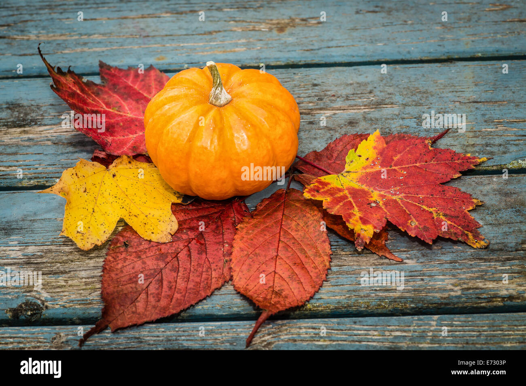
(1) Distance from camera to the orange pumpkin at (222,131): does it exceed 460 millimeters? (Y/N)
Solution: N
(2) Now find how far the autumn leaf at (401,190) is from the orange pumpkin at (222,131).
Solution: ~101 millimeters
(3) Give the depth of the pumpkin stem at (217,87) relative to the camera.
Solution: ~276 millimeters
(4) I want to know how far the autumn leaf at (401,190) is from the camera.
Solution: ~281 millimeters
(5) How far away from the viewer does the dark red serrated leaf at (168,265) sit?
Solution: ~271 millimeters
(6) How far away from the viewer does pixel (51,200) sit?
Solution: ~314 millimeters
